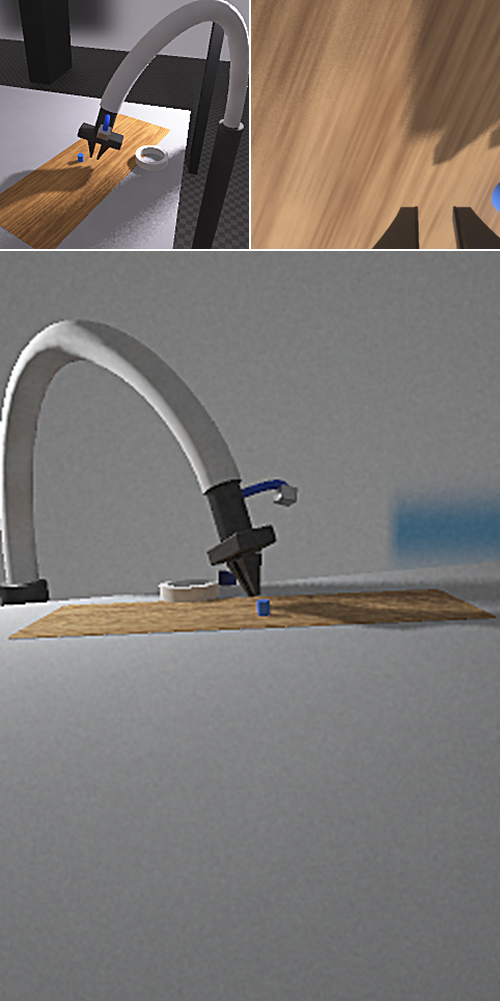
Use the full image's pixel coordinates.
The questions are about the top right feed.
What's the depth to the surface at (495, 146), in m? 0.170
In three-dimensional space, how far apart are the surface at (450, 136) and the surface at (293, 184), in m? 0.070
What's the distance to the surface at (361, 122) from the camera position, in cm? 15.6
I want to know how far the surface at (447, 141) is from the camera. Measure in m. 0.165
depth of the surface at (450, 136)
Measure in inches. 6.5
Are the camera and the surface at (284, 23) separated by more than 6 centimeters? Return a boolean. true
